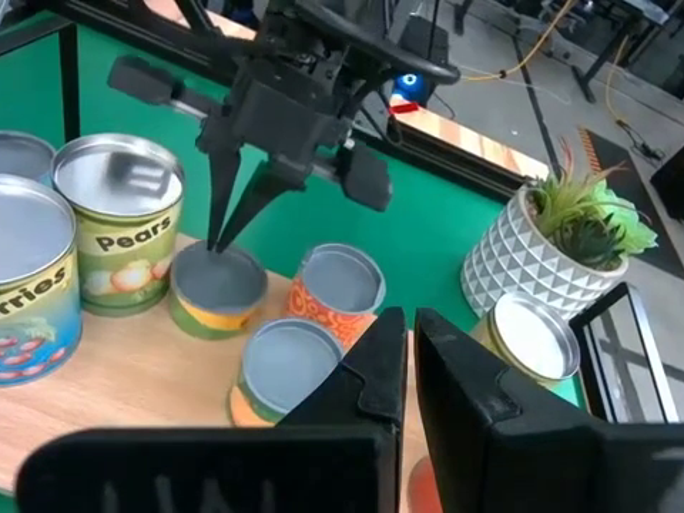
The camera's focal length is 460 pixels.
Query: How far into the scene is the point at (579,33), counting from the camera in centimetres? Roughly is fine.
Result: 399
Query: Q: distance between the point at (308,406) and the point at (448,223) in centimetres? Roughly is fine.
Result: 55
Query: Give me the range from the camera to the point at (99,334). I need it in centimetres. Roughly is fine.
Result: 30
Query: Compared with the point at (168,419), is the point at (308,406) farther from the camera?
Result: Nope
